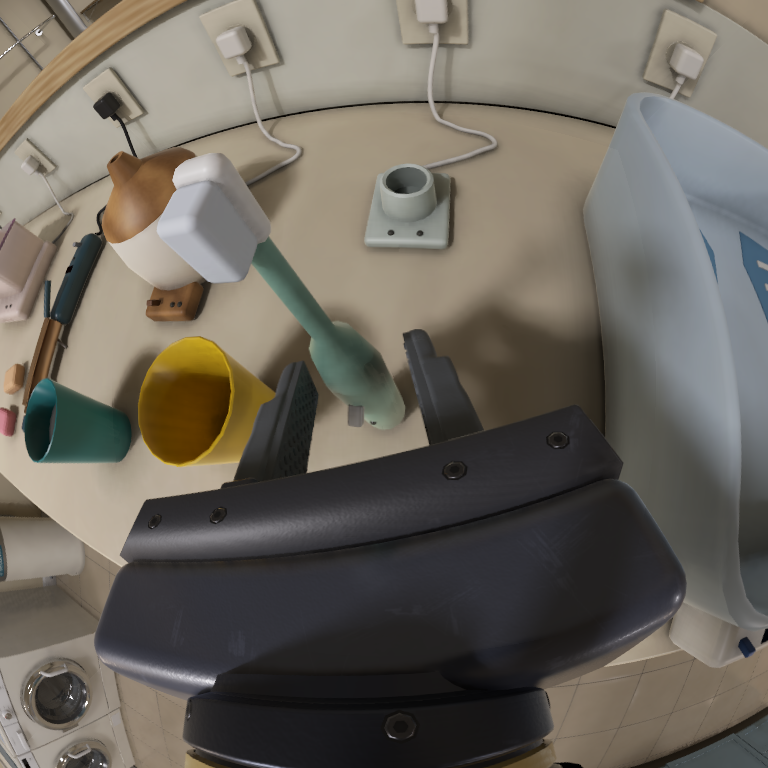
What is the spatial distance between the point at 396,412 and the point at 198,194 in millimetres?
175

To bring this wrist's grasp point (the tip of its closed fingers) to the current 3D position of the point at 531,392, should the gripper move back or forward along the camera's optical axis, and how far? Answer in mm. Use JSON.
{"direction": "forward", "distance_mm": 75}

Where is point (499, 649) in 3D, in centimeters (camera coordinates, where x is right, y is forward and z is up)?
(1.4, 3.2, -3.3)

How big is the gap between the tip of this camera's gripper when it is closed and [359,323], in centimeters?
11.4

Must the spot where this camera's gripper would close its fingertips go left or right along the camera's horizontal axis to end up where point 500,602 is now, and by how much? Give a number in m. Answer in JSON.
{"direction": "right", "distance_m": 0.027}

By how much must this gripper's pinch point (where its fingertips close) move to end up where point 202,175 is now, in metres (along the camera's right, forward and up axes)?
(-0.015, -0.116, 0.022)

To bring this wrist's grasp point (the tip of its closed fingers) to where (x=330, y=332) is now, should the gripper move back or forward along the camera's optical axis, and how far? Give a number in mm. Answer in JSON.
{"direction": "back", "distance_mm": 52}

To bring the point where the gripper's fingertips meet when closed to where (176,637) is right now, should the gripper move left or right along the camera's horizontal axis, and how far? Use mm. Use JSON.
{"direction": "left", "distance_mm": 24}

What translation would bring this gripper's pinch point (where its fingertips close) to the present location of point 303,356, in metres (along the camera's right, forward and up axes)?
(-0.051, 0.107, 0.013)

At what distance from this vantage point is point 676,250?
125 mm

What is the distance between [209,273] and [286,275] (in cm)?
2.2

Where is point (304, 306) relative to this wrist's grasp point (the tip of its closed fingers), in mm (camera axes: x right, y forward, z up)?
(-9, -71, 11)

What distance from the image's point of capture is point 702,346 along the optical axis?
109 mm

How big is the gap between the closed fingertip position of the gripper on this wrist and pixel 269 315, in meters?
0.156

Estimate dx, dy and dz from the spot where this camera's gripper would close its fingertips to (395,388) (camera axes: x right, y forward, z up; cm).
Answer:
(1.8, 2.7, -1.1)

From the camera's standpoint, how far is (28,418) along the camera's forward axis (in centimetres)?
19.1

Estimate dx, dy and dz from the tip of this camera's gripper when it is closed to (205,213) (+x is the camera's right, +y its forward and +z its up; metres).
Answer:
(-0.014, -0.115, 0.016)

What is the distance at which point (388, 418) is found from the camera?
20.2 cm

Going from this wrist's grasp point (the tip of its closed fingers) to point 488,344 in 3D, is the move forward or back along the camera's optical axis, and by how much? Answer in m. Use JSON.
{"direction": "forward", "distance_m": 0.088}
